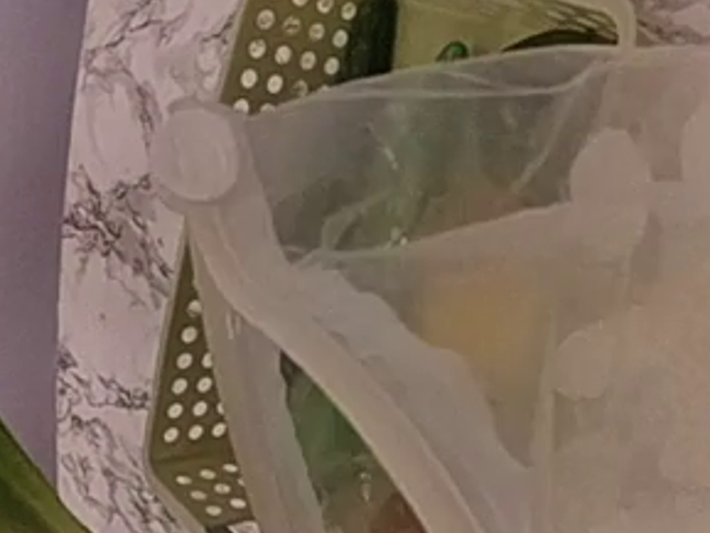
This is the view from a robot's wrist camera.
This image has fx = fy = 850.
- Is it the case that the surface at [649, 15] lies farther from the camera than the surface at [170, 33]? (yes/no)
- no
- From the viewpoint of this shot, is the surface at [237, 70] under 30 centimetres away? (yes/no)
- no
- So how far away from us is the surface at [1, 244] in this picture, in cm?
- Close to 75 centimetres.
- how far apart the surface at [170, 33] and the surface at [94, 308]
Use cm.
- About 23 centimetres, straight-line.
